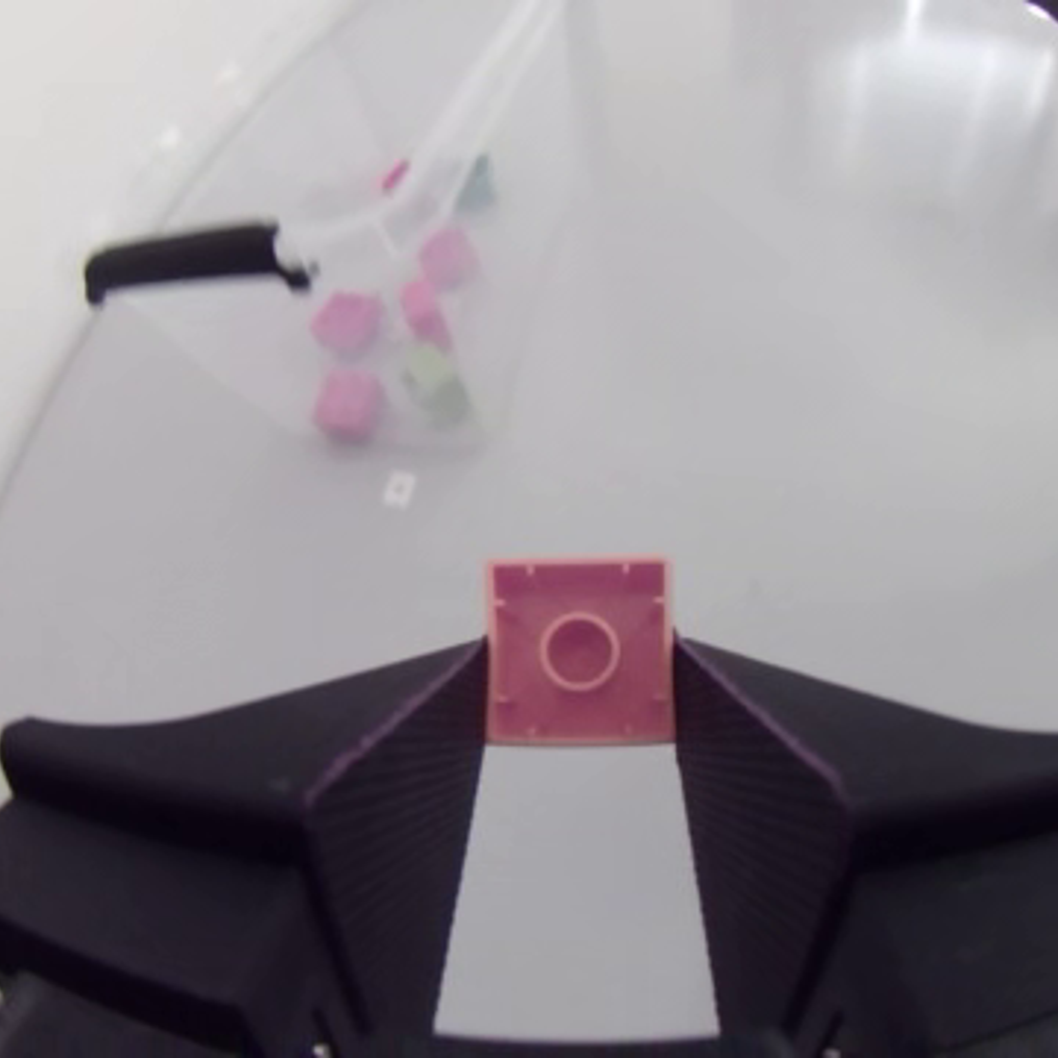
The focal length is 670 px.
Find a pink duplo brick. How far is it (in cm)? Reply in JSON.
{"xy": [577, 606], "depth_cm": 10.6}
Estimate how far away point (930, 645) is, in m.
0.266
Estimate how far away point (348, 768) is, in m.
0.049
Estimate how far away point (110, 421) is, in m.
0.408
